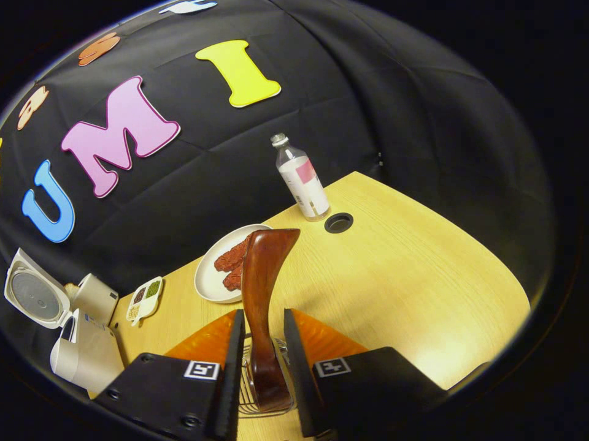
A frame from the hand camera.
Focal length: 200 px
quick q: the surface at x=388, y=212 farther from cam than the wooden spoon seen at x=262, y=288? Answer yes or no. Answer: yes
